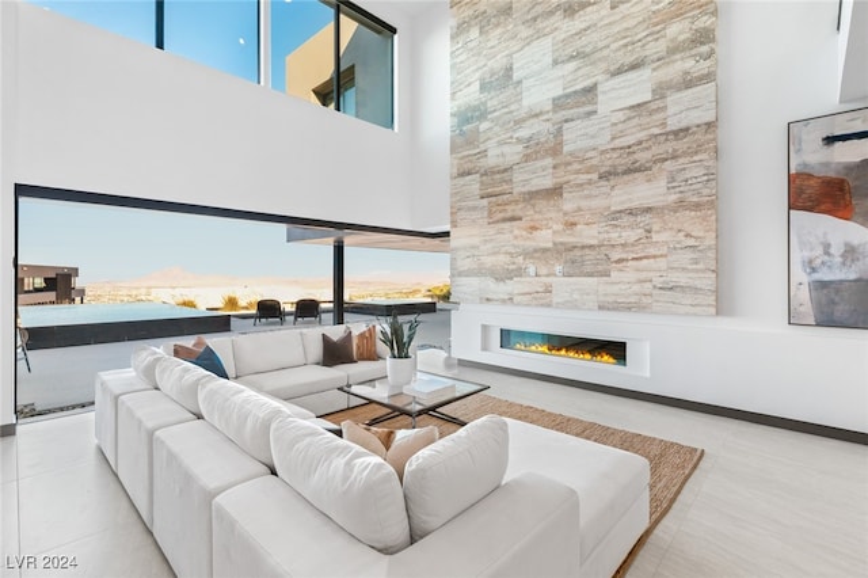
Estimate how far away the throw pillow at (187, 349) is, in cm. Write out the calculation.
Edge pixels: (173, 355), (207, 344)
Physical size ~ 29.4 cm
Size in pixels = sqrt((207 - 173)**2 + (355 - 344)**2) = 36 px
Focal length ~ 410 px
Distance from the camera = focal length * physical size / size in pixels = 410 * 29.4 / 36 = 334.8 cm
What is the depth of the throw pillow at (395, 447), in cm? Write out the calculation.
Edge pixels: (342, 436), (439, 436)
Physical size ~ 34.8 cm
Size in pixels = 439 - 342 = 97 px
Distance from the camera = focal length * physical size / size in pixels = 410 * 34.8 / 97 = 147.1 cm
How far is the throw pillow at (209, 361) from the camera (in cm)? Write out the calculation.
Edge pixels: (202, 348), (228, 379)
Physical size ~ 32.0 cm
Size in pixels = sqrt((228 - 202)**2 + (379 - 348)**2) = 40 px
Distance from the camera = focal length * physical size / size in pixels = 410 * 32.0 / 40 = 328.0 cm
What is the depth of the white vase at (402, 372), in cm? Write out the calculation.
Edge pixels: (401, 358), (401, 388)
Physical size ~ 24.6 cm
Size in pixels = 388 - 358 = 30 px
Distance from the camera = focal length * physical size / size in pixels = 410 * 24.6 / 30 = 336.2 cm
